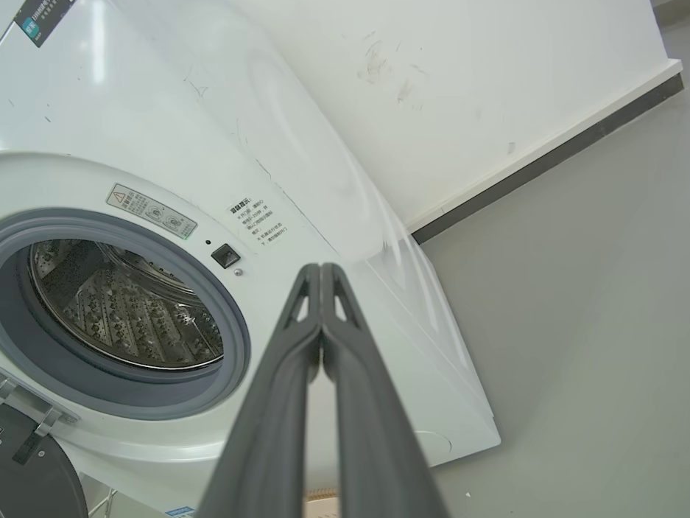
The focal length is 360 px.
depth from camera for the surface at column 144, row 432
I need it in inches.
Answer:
21.3 in.
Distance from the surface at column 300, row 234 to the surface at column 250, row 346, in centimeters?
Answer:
18.7 cm.
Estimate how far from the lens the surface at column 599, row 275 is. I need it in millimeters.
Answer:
660 mm.
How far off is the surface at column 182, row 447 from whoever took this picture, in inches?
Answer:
21.8 in.
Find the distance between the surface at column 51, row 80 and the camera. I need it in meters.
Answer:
0.253 m.
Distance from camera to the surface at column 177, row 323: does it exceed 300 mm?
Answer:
Yep.
